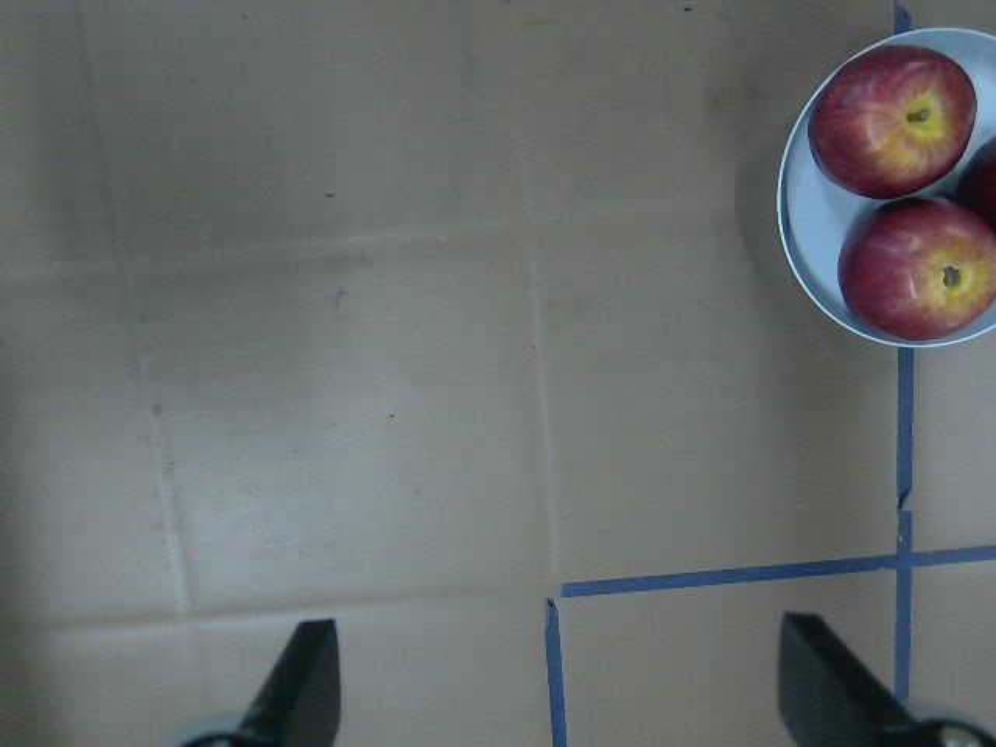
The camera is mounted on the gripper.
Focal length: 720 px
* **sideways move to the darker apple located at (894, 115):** 18 centimeters to the right
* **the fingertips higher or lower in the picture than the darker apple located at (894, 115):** lower
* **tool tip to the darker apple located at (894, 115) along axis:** 22 centimeters
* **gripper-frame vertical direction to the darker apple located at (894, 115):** up
